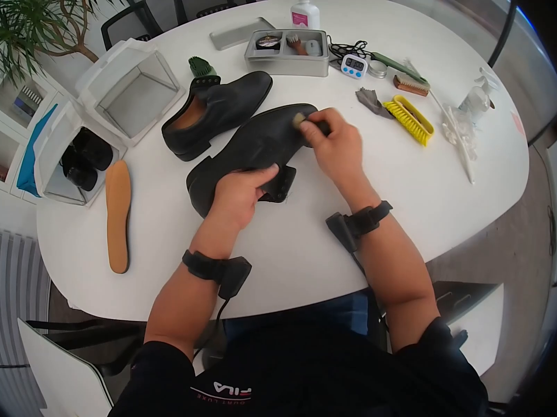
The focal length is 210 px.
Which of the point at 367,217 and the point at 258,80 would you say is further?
the point at 258,80

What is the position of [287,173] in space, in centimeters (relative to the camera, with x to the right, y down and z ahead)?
(1.7, -6.2, 37.7)

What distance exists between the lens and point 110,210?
41.3 cm

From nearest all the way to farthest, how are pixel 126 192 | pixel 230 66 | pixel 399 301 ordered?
1. pixel 399 301
2. pixel 126 192
3. pixel 230 66

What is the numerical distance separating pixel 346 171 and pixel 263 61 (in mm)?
373

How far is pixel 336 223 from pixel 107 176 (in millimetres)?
563

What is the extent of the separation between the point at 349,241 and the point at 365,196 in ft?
0.264

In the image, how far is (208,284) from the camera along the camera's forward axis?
30.1 cm

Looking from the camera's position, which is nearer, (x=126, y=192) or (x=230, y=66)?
(x=126, y=192)

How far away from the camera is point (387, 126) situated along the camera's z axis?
1.342 feet

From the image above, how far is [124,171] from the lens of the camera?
1.391 feet

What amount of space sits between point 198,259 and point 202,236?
3.6cm

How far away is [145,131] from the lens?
0.460 m

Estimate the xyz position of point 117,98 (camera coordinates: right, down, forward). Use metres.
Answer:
(-0.574, -0.403, 0.534)

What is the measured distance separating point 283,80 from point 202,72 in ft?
0.735

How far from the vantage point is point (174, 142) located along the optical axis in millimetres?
395

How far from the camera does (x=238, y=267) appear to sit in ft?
1.012

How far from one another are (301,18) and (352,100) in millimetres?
318

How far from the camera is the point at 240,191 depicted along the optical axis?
301 mm

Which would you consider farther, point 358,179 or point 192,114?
point 192,114

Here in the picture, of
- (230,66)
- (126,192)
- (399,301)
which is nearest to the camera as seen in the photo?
(399,301)

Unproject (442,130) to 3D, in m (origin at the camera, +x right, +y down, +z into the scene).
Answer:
(0.420, -0.188, 0.392)

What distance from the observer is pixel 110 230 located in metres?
0.397
